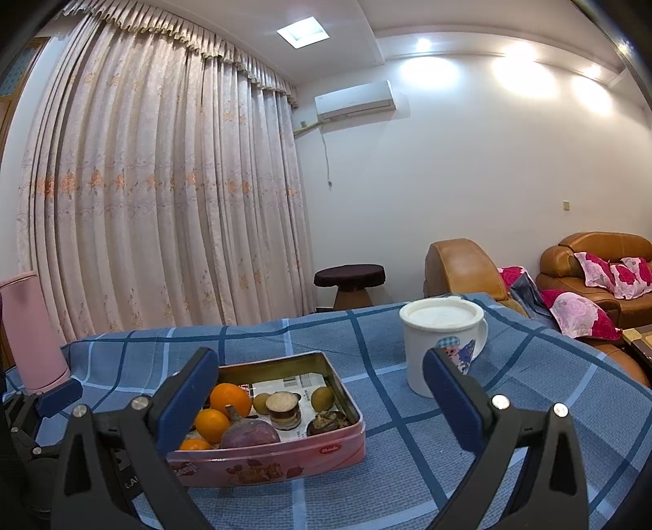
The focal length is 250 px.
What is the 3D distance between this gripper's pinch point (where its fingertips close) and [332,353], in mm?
225

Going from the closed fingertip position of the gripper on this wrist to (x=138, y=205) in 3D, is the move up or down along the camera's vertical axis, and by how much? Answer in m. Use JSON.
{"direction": "up", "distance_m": 0.419}

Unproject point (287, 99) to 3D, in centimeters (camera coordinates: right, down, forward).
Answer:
(-33.9, -196.9, 221.3)

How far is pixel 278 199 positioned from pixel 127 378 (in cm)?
205.7

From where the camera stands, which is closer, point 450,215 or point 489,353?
point 489,353

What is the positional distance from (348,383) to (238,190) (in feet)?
5.59

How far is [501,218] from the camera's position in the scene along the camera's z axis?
6.112 feet

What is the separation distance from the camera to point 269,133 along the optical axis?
201.5 cm

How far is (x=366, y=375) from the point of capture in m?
0.31

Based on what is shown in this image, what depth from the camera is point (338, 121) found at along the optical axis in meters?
2.26

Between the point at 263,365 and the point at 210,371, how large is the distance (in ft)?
0.69

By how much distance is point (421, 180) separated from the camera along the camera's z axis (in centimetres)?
211.5

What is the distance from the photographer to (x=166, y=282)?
1.19 metres

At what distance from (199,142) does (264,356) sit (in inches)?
61.29

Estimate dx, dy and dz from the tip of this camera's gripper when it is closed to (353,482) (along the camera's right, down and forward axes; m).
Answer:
(0.027, 0.127, 0.022)

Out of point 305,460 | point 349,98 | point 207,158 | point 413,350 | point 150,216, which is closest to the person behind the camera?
point 305,460

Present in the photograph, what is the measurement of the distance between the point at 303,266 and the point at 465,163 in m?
1.93

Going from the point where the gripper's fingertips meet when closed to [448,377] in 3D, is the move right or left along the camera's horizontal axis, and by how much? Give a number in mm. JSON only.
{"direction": "right", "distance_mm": 48}

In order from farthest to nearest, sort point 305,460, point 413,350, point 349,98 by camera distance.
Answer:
point 349,98 → point 413,350 → point 305,460

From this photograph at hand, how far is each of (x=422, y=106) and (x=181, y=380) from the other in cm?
274.0

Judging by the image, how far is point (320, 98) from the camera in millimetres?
2126

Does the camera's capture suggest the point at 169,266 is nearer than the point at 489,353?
No

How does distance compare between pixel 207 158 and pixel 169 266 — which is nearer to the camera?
pixel 169 266

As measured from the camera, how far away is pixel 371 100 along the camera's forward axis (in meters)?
1.95

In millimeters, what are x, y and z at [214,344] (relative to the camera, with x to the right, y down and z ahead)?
(-162, 102, 357)

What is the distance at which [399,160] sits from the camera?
7.040 feet

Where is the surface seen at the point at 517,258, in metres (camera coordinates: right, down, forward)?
(1.944, -0.200, 1.859)
